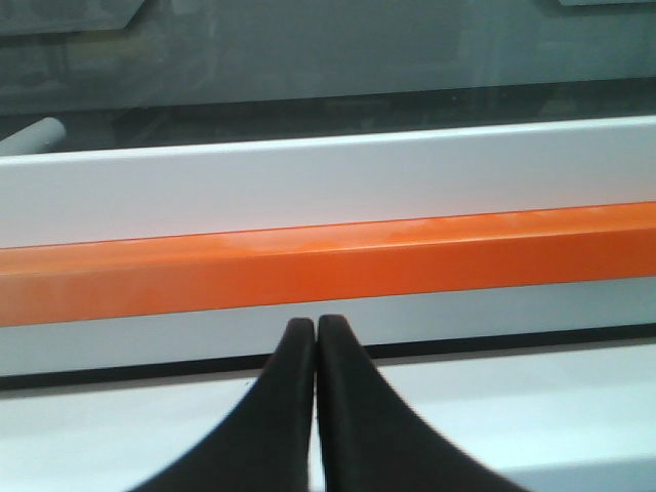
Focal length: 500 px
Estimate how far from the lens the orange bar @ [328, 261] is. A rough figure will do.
roughly 19 cm
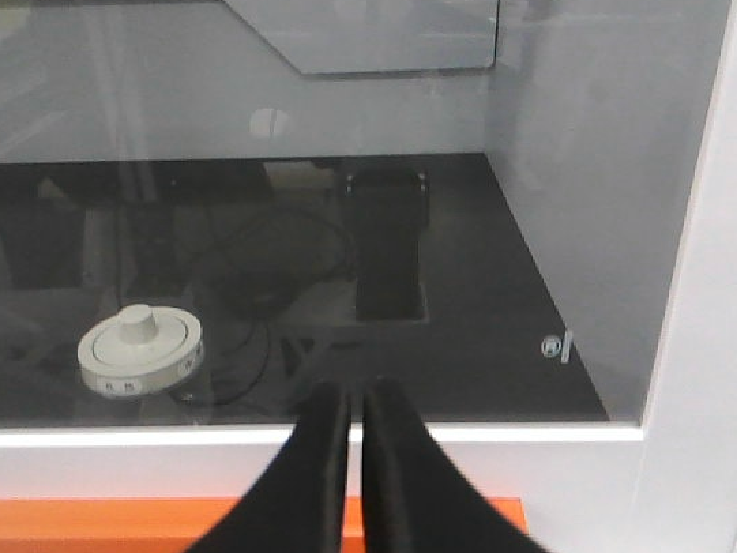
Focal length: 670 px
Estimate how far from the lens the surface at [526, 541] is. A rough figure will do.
roughly 7 cm
